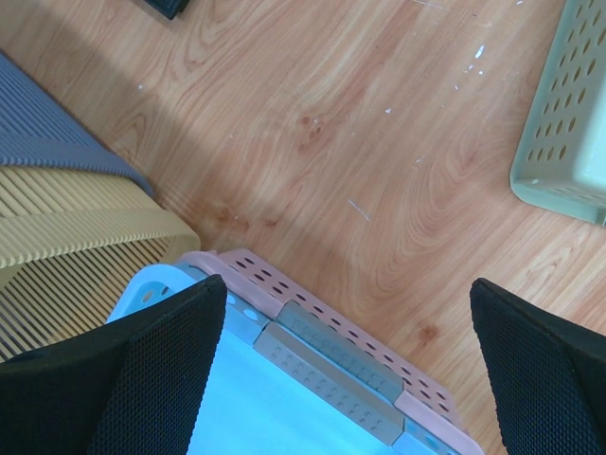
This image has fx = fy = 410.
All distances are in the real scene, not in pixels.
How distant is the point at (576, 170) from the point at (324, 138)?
Around 16.2 cm.
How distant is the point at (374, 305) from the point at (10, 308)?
Around 29.2 cm.
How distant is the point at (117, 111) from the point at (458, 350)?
Around 31.0 cm.
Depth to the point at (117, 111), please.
About 32.4 cm from the camera.
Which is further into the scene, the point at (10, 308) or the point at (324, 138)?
The point at (10, 308) is deeper.
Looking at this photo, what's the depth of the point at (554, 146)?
21.1 cm from the camera.
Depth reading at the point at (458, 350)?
Approximately 28.7 cm.
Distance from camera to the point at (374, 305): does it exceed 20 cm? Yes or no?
yes
